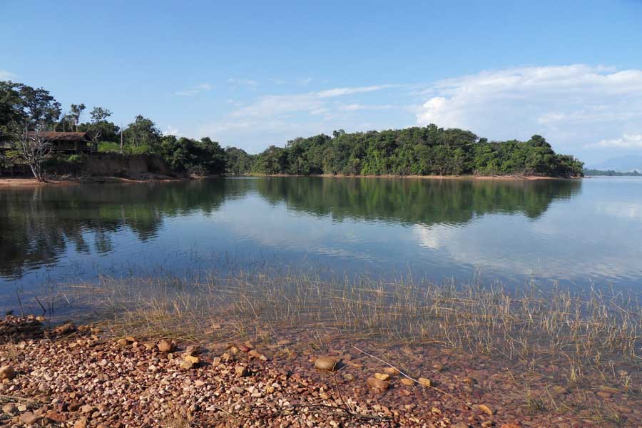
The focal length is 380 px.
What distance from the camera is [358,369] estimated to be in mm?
7152

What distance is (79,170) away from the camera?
215ft

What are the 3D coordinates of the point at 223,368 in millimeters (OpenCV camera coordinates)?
(-1756, 2785, 6793)

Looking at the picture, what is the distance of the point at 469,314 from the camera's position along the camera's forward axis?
10094mm

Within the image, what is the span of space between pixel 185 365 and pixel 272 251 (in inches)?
449

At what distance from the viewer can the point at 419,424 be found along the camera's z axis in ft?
17.7

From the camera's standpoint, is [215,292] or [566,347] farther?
[215,292]

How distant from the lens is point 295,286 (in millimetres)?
12578

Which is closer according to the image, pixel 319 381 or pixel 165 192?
pixel 319 381

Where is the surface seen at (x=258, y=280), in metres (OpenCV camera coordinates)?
(-2.19, 2.34, 13.22)

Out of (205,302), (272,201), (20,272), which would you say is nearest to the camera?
(205,302)

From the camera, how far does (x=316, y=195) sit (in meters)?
50.9

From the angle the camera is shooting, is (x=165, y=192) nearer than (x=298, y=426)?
No

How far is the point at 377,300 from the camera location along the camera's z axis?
11.1 metres

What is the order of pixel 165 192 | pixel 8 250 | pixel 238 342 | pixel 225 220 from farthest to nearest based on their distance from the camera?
pixel 165 192, pixel 225 220, pixel 8 250, pixel 238 342

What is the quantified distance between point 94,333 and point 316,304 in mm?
5548

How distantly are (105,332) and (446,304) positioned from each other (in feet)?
29.3

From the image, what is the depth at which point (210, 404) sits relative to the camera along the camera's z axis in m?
5.61

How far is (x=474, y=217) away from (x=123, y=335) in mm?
26865

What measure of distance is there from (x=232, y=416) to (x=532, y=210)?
36705mm

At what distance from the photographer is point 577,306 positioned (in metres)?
10.4

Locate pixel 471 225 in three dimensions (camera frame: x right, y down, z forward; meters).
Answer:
(10.42, 0.76, 26.02)

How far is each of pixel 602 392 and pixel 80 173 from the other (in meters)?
75.5
